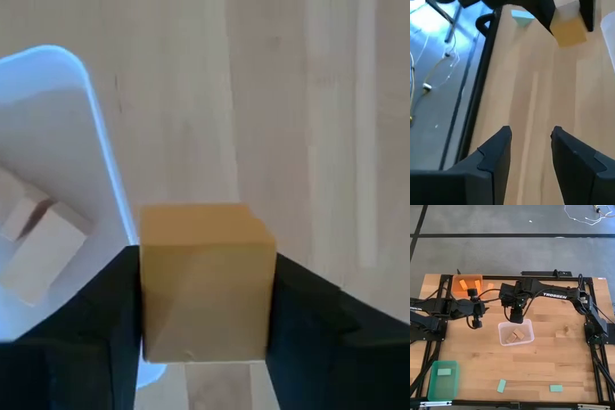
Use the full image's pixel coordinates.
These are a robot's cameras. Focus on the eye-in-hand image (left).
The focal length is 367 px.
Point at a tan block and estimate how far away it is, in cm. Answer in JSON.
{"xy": [203, 293], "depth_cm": 7.8}
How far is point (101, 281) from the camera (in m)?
0.080
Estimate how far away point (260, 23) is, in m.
0.236
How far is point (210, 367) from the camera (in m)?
0.263
